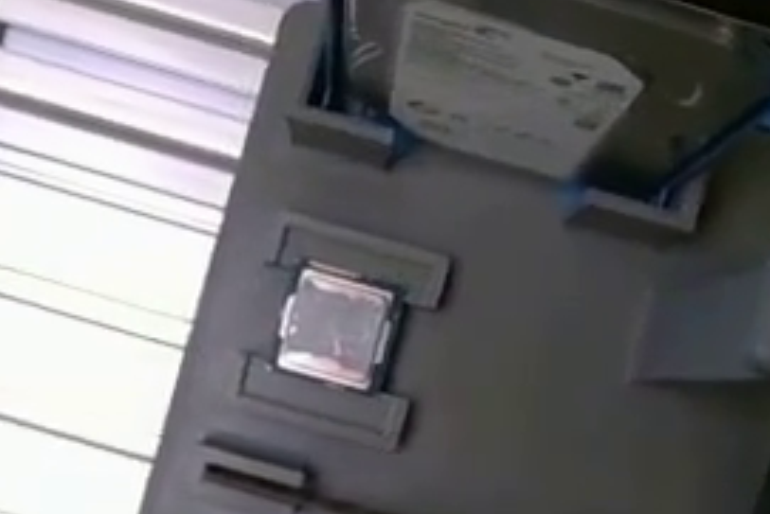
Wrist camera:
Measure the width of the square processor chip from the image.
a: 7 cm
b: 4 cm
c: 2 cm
b: 4 cm
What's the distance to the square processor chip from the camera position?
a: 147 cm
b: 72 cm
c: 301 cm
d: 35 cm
d: 35 cm
